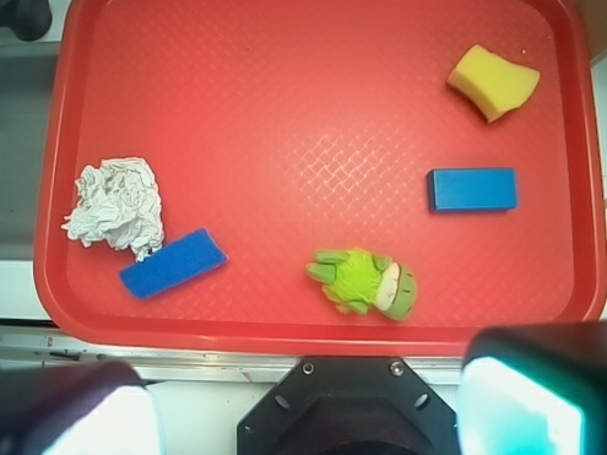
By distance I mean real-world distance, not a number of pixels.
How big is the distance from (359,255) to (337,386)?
0.09 meters

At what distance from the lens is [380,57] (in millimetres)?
313

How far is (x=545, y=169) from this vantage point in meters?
0.31

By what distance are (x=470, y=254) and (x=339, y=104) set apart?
5.96 inches

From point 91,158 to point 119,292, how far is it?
0.10 metres

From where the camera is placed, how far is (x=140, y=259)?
290 mm

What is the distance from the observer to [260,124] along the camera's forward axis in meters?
0.31

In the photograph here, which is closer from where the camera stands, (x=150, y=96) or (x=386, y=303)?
(x=386, y=303)

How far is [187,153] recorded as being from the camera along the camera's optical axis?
305mm

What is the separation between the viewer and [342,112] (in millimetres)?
309

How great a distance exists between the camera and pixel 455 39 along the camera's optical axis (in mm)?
315

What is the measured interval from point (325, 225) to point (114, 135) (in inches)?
6.87

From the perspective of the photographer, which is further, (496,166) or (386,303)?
(496,166)

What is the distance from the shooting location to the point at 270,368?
0.954ft

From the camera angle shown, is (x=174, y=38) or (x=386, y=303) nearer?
(x=386, y=303)

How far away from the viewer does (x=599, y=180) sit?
0.29 metres

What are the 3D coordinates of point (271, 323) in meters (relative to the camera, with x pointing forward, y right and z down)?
(0.293, -0.023, 0.069)

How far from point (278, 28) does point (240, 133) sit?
0.296ft

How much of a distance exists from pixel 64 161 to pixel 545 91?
1.235ft

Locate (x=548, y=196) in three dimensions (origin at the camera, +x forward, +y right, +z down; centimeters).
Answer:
(30.5, 19.1, -2.4)

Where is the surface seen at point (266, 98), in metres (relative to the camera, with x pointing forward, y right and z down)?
(0.310, -0.028, -0.099)
